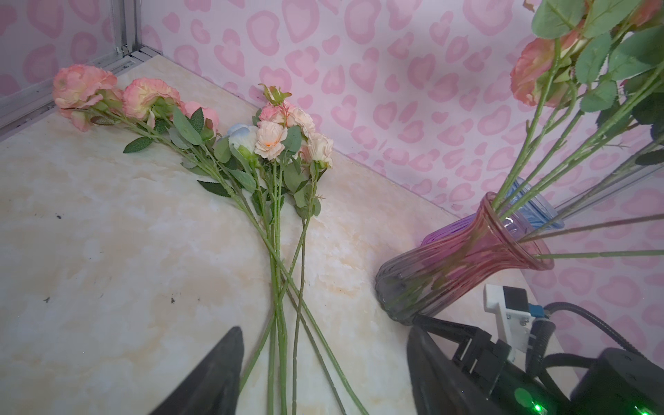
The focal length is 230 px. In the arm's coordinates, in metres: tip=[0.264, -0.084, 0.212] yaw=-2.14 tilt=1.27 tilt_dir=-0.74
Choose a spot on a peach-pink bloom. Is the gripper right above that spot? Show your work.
Peach-pink bloom: at (192, 105)
Going straight down, the gripper lands at: (217, 401)
Offset right in the image ≈ -0.148 m
Offset up in the image ≈ 0.337 m
Image right, in the arm's axes = (cos(yaw), sin(yaw)) = (cos(-2.14), sin(-2.14)) = (-0.539, -0.842)
Image up, in the arm's axes = (-sin(yaw), cos(yaw)) = (0.842, -0.539)
Move = offset right × image right + offset up × image up = -0.148 × (-0.539, -0.842) + 0.337 × (0.842, -0.539) = (0.364, -0.057) m
New position = tip + move = (0.264, -0.084) + (0.364, -0.057) = (0.628, -0.141) m
Distance to move = √(0.364² + (-0.057)²) = 0.368 m
Lined up (within 0.02 m)? 0.368 ≥ 0.02, so no
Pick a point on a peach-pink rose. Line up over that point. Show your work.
Peach-pink rose: at (144, 90)
Going straight down, the gripper lands at: (217, 401)
Offset right in the image ≈ -0.202 m
Offset up in the image ≈ 0.306 m
Image right, in the arm's axes = (cos(yaw), sin(yaw)) = (cos(-2.14), sin(-2.14)) = (-0.539, -0.842)
Image up, in the arm's axes = (-sin(yaw), cos(yaw)) = (0.842, -0.539)
Move = offset right × image right + offset up × image up = -0.202 × (-0.539, -0.842) + 0.306 × (0.842, -0.539) = (0.367, 0.005) m
New position = tip + move = (0.264, -0.084) + (0.367, 0.005) = (0.631, -0.079) m
Distance to move = √(0.367² + 0.005²) = 0.367 m
Lined up to begin with (within 0.02 m)? 0.367 ≥ 0.02, so no
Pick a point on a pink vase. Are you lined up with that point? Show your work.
Pink vase: at (423, 280)
Going straight down, the gripper lands at: (217, 401)
Offset right in the image ≈ 0.225 m
Offset up in the image ≈ 0.127 m
Image right, in the arm's axes = (cos(yaw), sin(yaw)) = (cos(-2.14), sin(-2.14)) = (-0.539, -0.842)
Image up, in the arm's axes = (-sin(yaw), cos(yaw)) = (0.842, -0.539)
Move = offset right × image right + offset up × image up = 0.225 × (-0.539, -0.842) + 0.127 × (0.842, -0.539) = (-0.014, -0.258) m
New position = tip + move = (0.264, -0.084) + (-0.014, -0.258) = (0.250, -0.342) m
Distance to move = √((-0.014)² + (-0.258)²) = 0.258 m
Lined up (within 0.02 m)? 0.258 ≥ 0.02, so no
